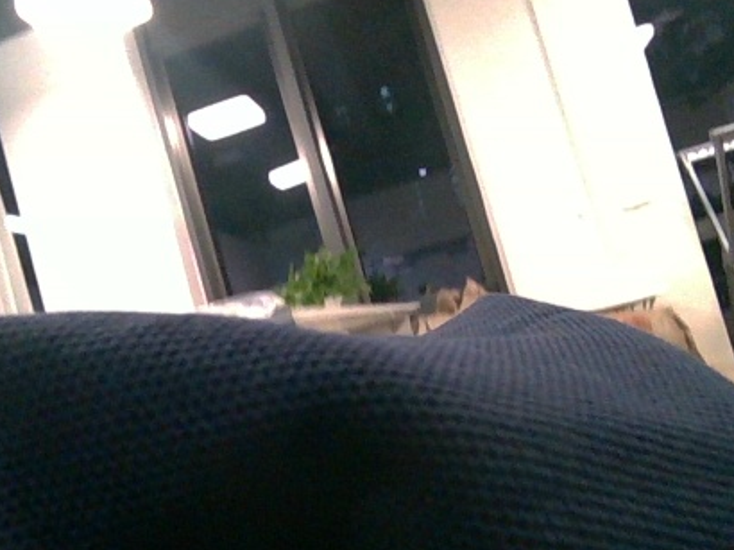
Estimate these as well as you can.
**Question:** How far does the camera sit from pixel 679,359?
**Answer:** 7.9 cm.

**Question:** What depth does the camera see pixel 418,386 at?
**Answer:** 6.4 cm.

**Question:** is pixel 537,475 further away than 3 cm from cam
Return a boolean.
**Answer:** True

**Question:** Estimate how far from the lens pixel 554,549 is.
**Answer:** 5.9 cm.

